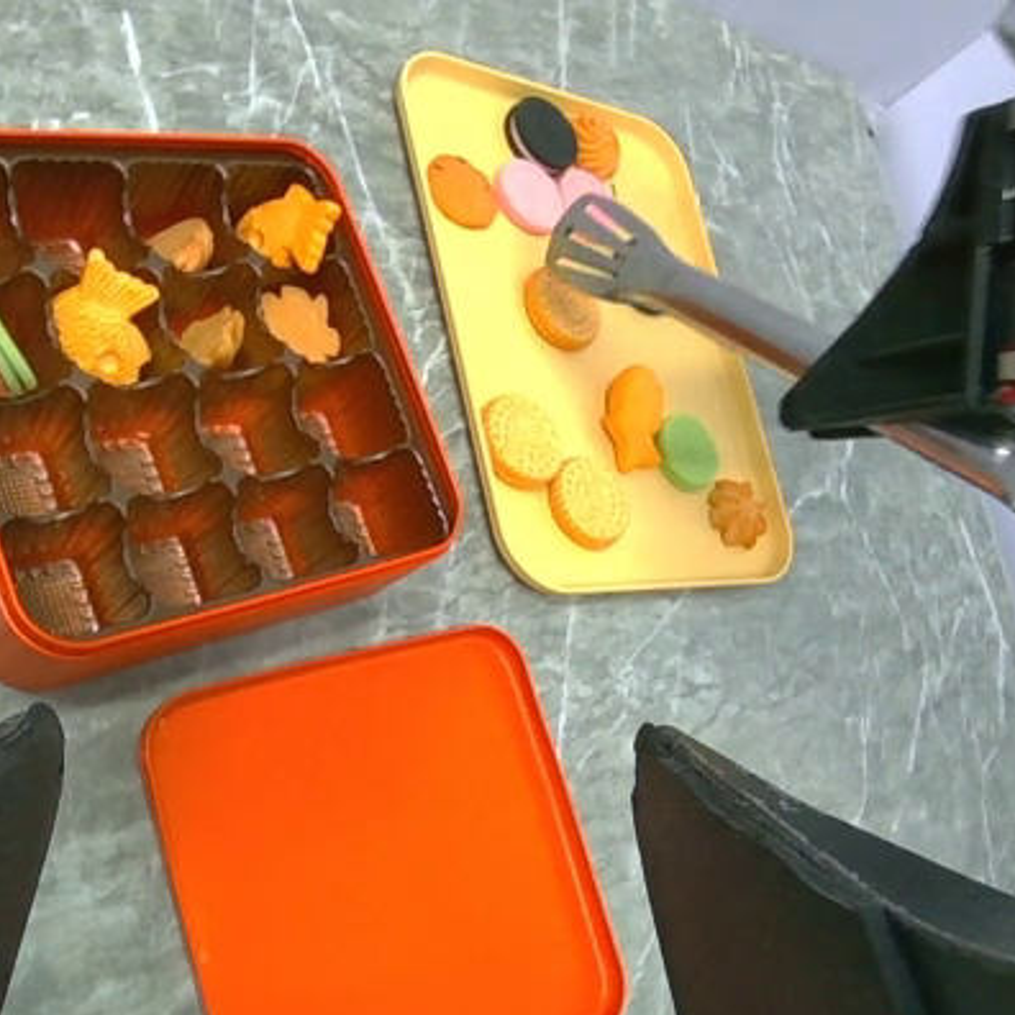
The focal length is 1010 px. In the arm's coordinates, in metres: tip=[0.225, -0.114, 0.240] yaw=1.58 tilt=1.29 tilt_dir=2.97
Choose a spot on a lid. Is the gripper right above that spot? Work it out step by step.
Lid: at (390, 903)
Spot straight below the gripper: (8, 874)
Gap right in the picture: about 0.149 m
Gap up in the picture: about -0.002 m
Picture right, in the arm's axes = (cos(yaw), sin(yaw)) = (cos(1.58), sin(1.58)) = (-0.009, 1.000)
Picture up, in the arm's axes = (-sin(yaw), cos(yaw)) = (-1.000, -0.009)
Move = gap right * picture right + gap up * picture up = 0.149 * (-0.009, 1.000) + (-0.002) * (-1.000, -0.009) = (0.001, 0.149) m
Goal = tip + move = (0.225, -0.114) + (0.001, 0.149) = (0.226, 0.035) m
Distance to move = sqrt(0.001^2 + 0.149^2) = 0.149 m
Lined up (within 0.02 m)? 0.149 >= 0.02, so no
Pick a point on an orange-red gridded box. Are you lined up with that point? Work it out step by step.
Orange-red gridded box: at (24, 654)
Spot straight below the gripper: (8, 874)
Gap right in the picture: about -0.011 m
Gap up in the picture: about 0.063 m
Picture right, in the arm's axes = (cos(yaw), sin(yaw)) = (cos(1.58), sin(1.58)) = (-0.009, 1.000)
Picture up, in the arm's axes = (-sin(yaw), cos(yaw)) = (-1.000, -0.009)
Move = gap right * picture right + gap up * picture up = -0.011 * (-0.009, 1.000) + 0.063 * (-1.000, -0.009) = (-0.063, -0.012) m
Goal = tip + move = (0.225, -0.114) + (-0.063, -0.012) = (0.162, -0.126) m
Distance to move = sqrt((-0.063)^2 + (-0.012)^2) = 0.064 m
Lined up (within 0.02 m)? 0.064 >= 0.02, so no
